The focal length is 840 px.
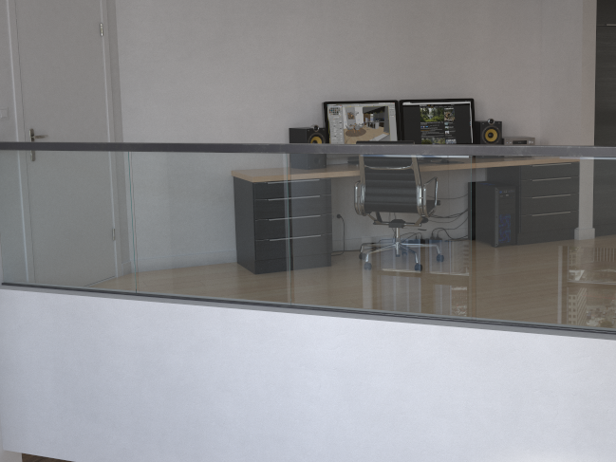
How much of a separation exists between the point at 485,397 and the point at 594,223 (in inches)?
40.1

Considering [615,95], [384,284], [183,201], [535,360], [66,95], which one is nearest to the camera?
[535,360]

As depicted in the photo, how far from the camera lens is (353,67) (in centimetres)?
707

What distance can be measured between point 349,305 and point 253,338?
0.57 metres

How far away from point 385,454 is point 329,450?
321 millimetres

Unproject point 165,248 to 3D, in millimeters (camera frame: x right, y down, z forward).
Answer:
(-814, 96, 4932)

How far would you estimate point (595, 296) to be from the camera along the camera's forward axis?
13.0ft

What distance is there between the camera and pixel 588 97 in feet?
23.8

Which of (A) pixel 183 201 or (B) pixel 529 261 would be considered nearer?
(B) pixel 529 261

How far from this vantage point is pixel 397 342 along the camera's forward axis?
4.31 m

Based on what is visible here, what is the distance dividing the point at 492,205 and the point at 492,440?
1.18 meters

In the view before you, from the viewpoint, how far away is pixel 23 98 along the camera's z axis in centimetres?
555

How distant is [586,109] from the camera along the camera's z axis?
7.25 metres

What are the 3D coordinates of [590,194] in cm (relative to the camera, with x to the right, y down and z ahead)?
(133, -17, 388)

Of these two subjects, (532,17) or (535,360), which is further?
(532,17)

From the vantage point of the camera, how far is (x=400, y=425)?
438 cm

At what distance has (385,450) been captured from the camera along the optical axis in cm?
444

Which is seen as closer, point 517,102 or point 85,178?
point 85,178

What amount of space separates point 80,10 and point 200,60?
3.29 ft

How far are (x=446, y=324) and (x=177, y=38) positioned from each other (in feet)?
11.4

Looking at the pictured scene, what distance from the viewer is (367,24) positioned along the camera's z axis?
706 cm

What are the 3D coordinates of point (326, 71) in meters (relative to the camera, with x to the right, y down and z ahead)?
(0.16, -1.33, 6.99)

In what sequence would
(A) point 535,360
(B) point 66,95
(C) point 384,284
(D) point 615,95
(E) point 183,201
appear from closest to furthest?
(A) point 535,360 → (C) point 384,284 → (E) point 183,201 → (B) point 66,95 → (D) point 615,95
